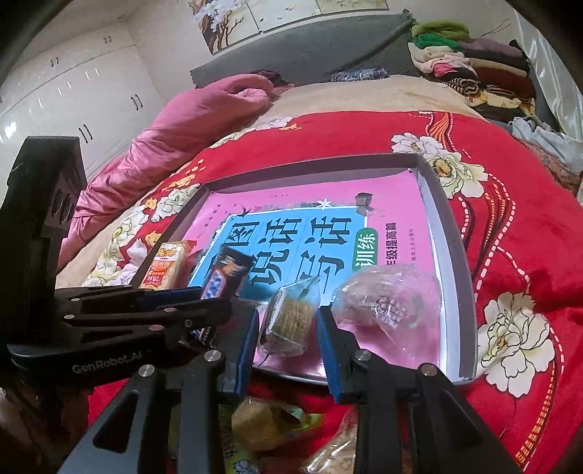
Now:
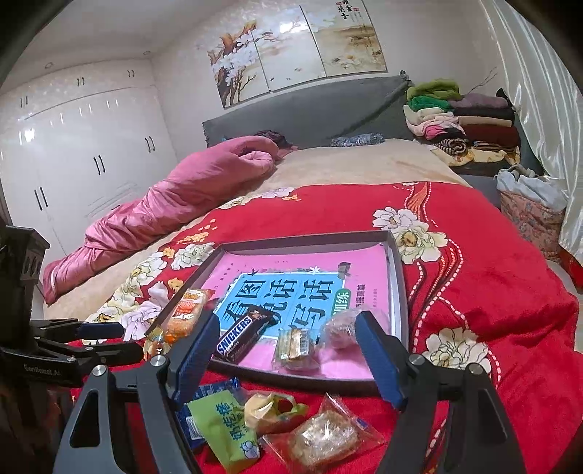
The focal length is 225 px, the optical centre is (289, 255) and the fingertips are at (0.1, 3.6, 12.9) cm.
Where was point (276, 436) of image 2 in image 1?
[279, 461]
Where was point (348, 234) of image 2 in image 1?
[366, 157]
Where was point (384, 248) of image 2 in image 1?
[415, 175]
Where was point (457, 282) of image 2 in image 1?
[515, 228]
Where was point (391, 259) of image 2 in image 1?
[425, 189]
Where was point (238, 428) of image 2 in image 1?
[229, 444]
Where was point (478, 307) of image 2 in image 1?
[543, 266]
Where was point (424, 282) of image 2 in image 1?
[474, 223]
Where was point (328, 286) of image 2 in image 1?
[344, 224]
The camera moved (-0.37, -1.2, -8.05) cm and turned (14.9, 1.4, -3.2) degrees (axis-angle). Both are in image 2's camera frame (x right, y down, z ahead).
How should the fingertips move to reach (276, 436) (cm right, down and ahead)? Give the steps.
Same point in image 1: (279, 461)
Lens distortion: too large to triangulate
Depth by eye ≈ 12.9 cm
Right of the camera ≈ -1.0 cm
Down from the camera ≈ 13.8 cm
From the fingertips = (right, down, depth) - fingertips = (-1.0, 13.8, 12.9) - (0.1, 3.6, 12.9) = (-1.1, 10.2, 0.0) cm
Is that point where the fingertips would close? no
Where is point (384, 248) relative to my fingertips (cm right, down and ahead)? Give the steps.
Same point in image 1: (415, 175)
Lens distortion: too large to triangulate
Depth by eye ≈ 29.8 cm
Right of the camera ≈ 13.6 cm
Down from the camera ≈ -1.0 cm
From the fingertips = (right, down, depth) - fingertips = (13.6, -1.0, 29.8) - (0.1, 3.6, 12.9) = (13.5, -4.6, 16.9) cm
Is that point where the fingertips would close? no
